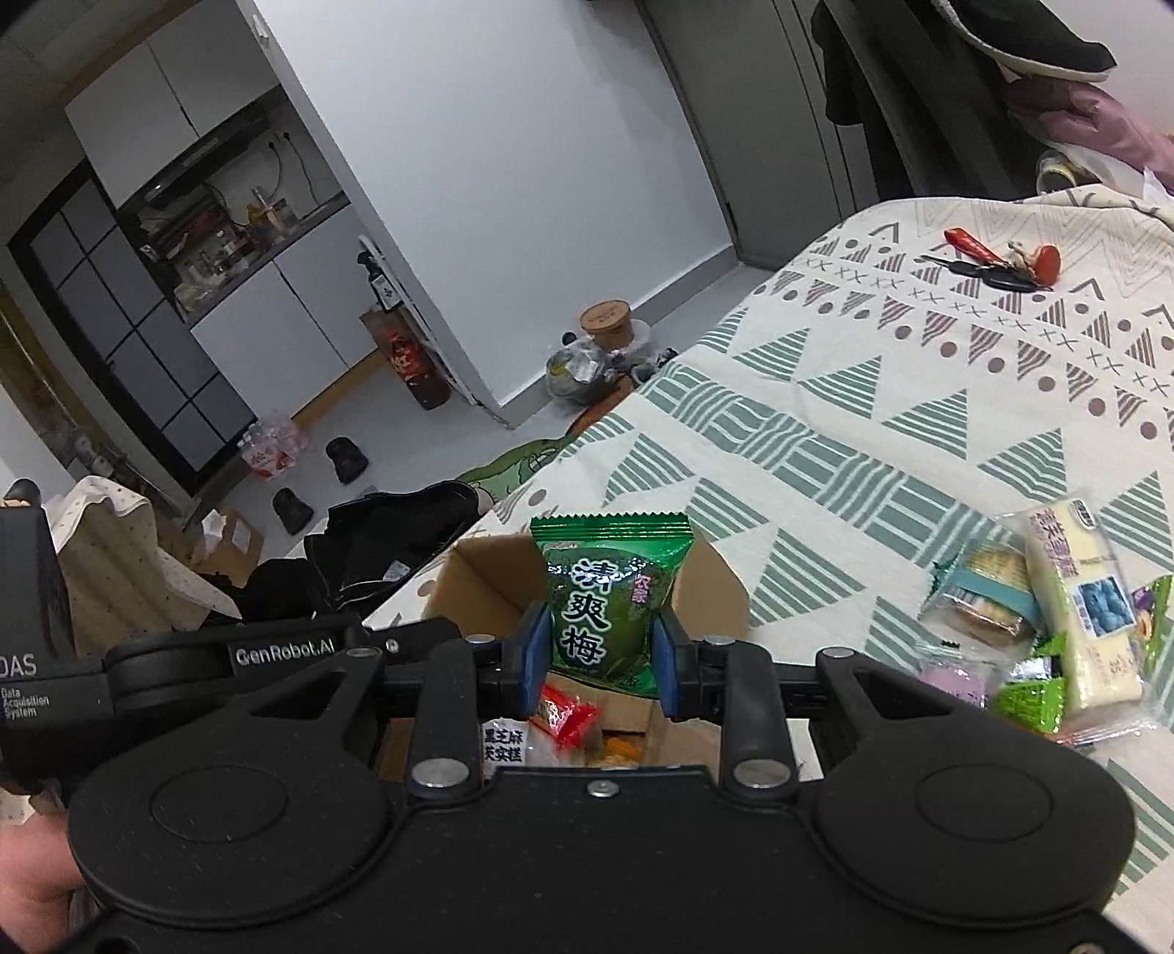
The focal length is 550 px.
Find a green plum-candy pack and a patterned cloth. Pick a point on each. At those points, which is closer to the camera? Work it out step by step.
Green plum-candy pack: at (613, 568), depth ≈ 13.3 cm
Patterned cloth: at (878, 402), depth ≈ 37.4 cm
Comparison: 13.3 < 37.4
Closer to the camera: green plum-candy pack
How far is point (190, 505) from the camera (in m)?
2.409
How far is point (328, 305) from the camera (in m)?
2.153
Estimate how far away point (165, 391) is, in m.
2.225
